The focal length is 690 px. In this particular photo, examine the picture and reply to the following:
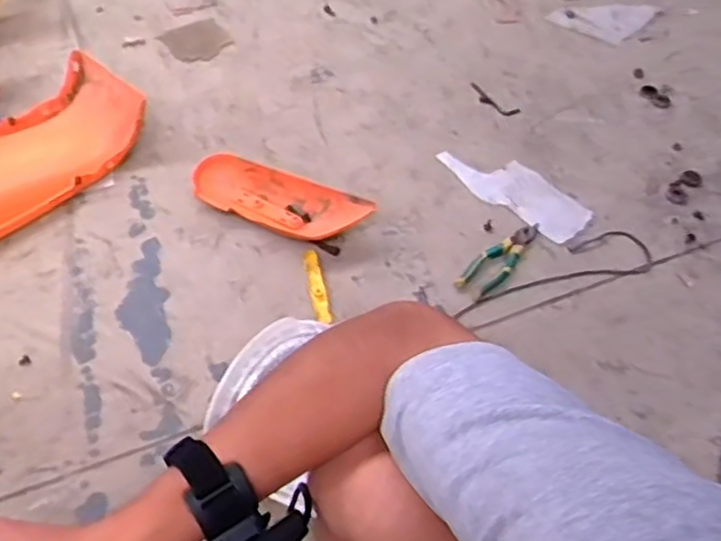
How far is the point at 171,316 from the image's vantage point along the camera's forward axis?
105.2 centimetres

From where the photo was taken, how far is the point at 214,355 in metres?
1.01

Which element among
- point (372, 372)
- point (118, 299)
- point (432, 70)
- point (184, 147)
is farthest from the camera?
point (432, 70)

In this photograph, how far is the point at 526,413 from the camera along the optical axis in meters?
0.35

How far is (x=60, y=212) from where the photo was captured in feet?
3.93

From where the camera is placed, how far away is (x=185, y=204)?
1.21 m

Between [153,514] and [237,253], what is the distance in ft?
2.55

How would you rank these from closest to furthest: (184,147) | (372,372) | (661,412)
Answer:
(372,372) → (661,412) → (184,147)

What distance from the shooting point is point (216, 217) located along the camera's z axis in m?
1.19

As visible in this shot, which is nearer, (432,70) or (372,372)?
(372,372)

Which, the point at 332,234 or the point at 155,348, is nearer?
the point at 155,348

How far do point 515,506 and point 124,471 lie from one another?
2.374 feet

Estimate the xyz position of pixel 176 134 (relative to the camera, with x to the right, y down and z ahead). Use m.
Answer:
(-0.355, -0.263, 1.327)

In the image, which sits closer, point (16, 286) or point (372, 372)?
point (372, 372)

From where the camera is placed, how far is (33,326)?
104.0cm

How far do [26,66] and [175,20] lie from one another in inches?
13.95

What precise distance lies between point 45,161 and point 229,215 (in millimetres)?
332

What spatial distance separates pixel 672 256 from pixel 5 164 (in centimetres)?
115.3

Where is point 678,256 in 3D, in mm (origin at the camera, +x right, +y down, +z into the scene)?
(536, -24, 1161)

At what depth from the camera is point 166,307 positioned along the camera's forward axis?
1062mm

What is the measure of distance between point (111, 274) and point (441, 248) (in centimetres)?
54.1

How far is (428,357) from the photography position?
40.5 centimetres

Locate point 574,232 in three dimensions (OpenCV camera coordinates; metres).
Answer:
(0.374, -0.066, 1.200)
